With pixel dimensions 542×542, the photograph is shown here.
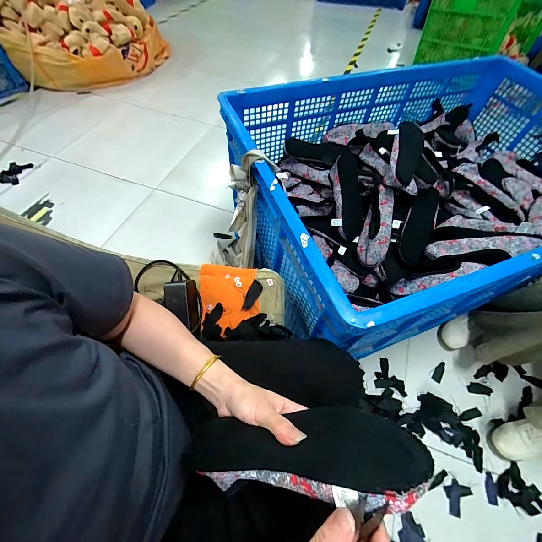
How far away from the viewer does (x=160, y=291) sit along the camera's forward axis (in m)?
0.538

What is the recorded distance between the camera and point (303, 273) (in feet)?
1.650

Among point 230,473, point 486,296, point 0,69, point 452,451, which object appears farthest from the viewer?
point 0,69

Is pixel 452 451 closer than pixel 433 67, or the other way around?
pixel 452 451

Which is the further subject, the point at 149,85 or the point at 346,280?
the point at 149,85

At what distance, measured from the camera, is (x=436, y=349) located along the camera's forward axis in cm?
89.0

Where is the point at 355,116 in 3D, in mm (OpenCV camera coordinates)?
(284, -516, 871)

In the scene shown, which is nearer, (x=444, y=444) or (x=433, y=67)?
(x=444, y=444)

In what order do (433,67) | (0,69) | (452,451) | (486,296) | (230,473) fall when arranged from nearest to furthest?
(230,473)
(486,296)
(452,451)
(433,67)
(0,69)

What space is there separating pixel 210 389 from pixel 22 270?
0.239 meters

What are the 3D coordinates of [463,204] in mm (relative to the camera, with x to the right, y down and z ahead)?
(596, -207, 809)

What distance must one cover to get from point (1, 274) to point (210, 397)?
0.831ft

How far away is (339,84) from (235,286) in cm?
68.7

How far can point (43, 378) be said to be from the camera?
19.4 cm

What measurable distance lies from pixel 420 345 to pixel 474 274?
0.585 meters

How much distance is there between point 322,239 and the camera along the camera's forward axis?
821mm

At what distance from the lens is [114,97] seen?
1.796m

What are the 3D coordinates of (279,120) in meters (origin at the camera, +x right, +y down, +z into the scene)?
(0.026, -0.441, 0.763)

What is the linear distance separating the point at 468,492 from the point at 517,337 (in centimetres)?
43.3

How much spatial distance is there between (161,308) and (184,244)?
0.978 metres

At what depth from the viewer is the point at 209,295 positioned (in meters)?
0.548

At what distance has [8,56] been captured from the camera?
1632mm

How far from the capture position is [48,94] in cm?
172.7
